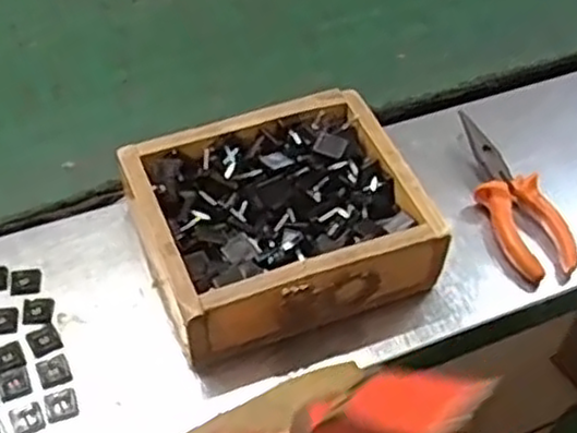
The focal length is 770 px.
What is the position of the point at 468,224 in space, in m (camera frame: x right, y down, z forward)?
(0.135, 0.006, 0.578)

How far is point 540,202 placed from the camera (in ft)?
1.889

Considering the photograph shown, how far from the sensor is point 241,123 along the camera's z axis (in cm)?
55.2

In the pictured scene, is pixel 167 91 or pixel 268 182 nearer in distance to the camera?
pixel 268 182

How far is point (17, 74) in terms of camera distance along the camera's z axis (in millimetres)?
714

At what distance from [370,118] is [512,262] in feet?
0.477

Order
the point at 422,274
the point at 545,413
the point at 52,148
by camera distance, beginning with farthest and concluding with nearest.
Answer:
the point at 545,413, the point at 52,148, the point at 422,274

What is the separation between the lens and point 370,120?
0.555m

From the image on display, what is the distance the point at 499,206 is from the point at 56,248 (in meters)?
0.324

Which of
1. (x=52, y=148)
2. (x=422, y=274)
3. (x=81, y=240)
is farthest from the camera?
(x=52, y=148)

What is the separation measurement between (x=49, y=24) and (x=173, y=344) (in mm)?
402

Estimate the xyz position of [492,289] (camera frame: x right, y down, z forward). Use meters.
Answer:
(0.144, 0.052, 0.541)

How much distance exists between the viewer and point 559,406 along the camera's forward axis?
4.884 feet

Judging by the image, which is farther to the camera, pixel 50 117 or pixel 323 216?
pixel 50 117

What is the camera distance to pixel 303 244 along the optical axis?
0.503 m

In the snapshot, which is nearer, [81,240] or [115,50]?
[81,240]

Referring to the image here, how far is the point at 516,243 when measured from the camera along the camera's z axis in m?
0.551

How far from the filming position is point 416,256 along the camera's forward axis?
0.497 m

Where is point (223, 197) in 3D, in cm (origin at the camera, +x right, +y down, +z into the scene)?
(-4.4, -1.2, 52.4)

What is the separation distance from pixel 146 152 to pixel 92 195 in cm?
10.9

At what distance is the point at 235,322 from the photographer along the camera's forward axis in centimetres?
46.1

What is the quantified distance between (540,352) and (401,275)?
1079mm

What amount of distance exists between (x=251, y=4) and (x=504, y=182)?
0.354 meters
